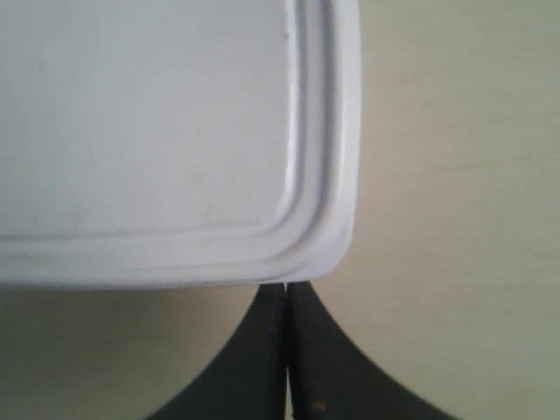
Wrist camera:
(1) Where in the image do you see the container, and how far from the camera (in centimetres)? If it isn't there, say absent.
Solution: (x=150, y=115), 18 centimeters
(2) Say the depth of point (x=500, y=312). No need to be exact.
Solution: Around 15 centimeters.
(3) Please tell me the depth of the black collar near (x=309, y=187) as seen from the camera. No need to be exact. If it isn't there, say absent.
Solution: absent
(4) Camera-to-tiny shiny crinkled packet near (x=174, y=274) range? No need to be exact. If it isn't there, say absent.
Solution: absent
